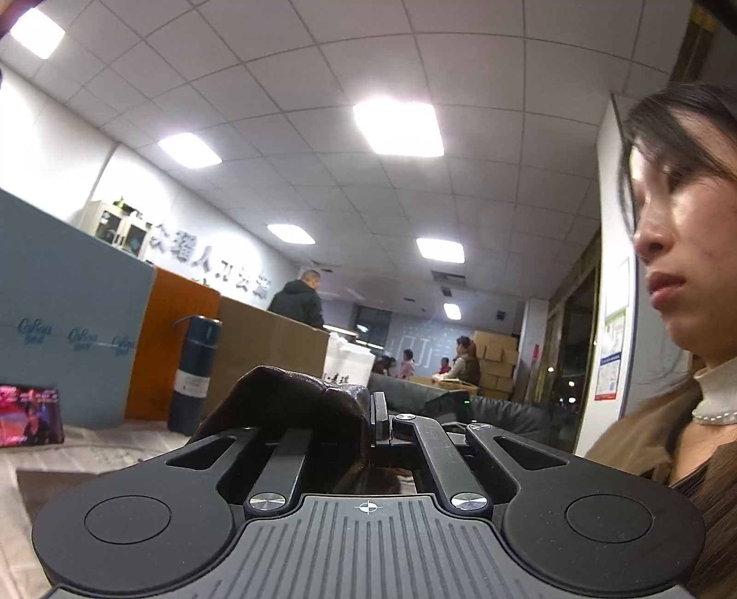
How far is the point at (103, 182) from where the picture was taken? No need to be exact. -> 283 centimeters
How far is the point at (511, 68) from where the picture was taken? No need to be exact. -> 146 centimeters
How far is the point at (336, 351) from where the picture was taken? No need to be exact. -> 110 centimeters
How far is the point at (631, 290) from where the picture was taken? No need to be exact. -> 113 centimeters
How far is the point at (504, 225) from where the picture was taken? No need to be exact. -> 332 centimeters
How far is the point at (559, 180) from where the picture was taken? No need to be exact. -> 233 centimeters
